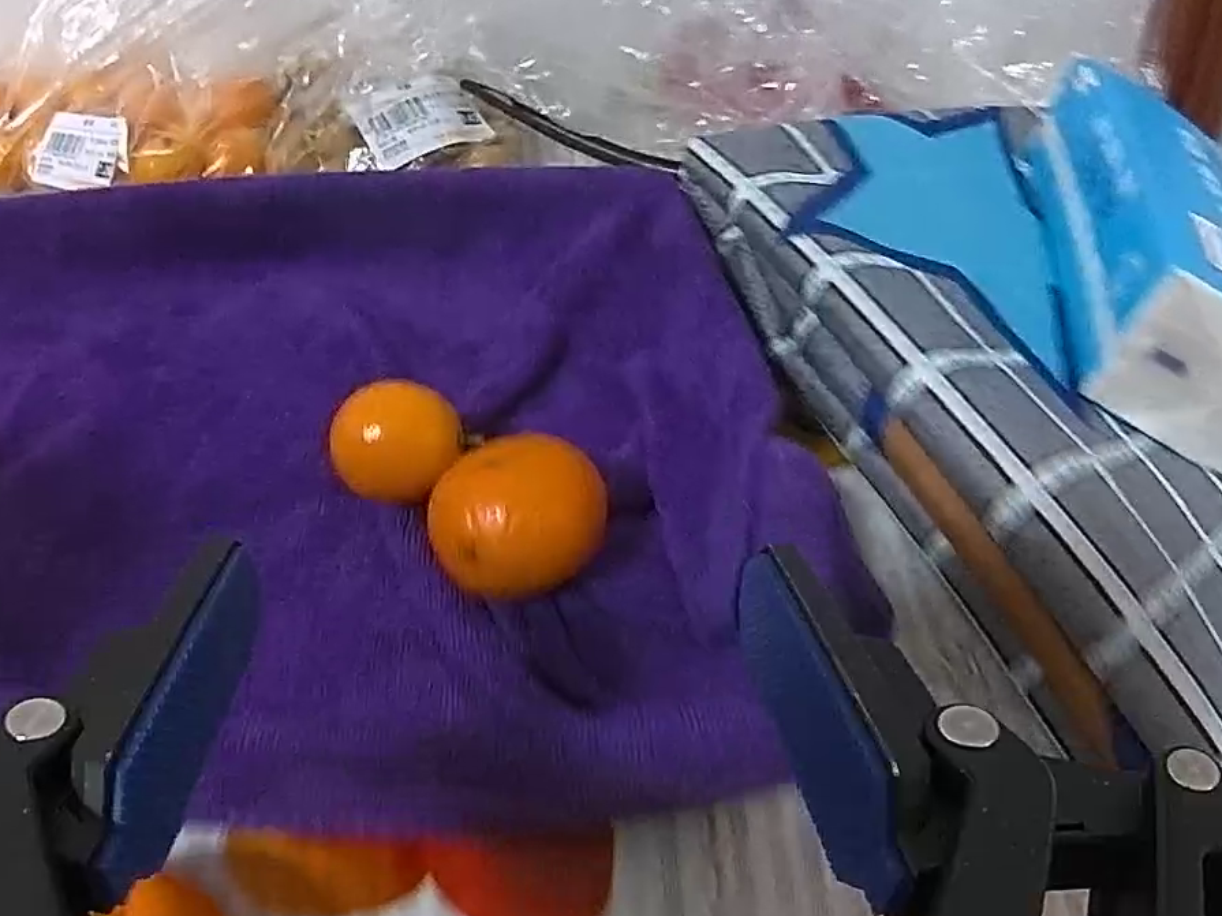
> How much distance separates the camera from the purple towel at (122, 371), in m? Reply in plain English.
The purple towel at (122, 371) sits 0.260 metres from the camera.
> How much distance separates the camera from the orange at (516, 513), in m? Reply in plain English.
The orange at (516, 513) sits 0.181 metres from the camera.
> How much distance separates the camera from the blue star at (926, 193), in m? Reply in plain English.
The blue star at (926, 193) sits 0.267 metres from the camera.
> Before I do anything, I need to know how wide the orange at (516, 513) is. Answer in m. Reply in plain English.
The true width of the orange at (516, 513) is 0.041 metres.
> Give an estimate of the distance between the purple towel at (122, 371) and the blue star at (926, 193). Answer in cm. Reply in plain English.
In the real scene, the purple towel at (122, 371) and the blue star at (926, 193) are separated by 28.3 centimetres, point to point.
